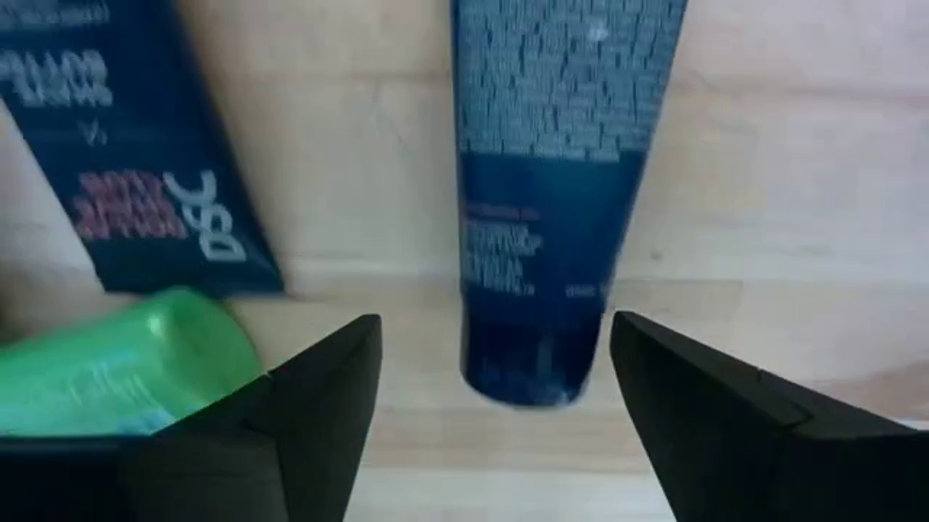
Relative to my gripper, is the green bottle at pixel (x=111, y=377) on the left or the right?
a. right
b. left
b. left
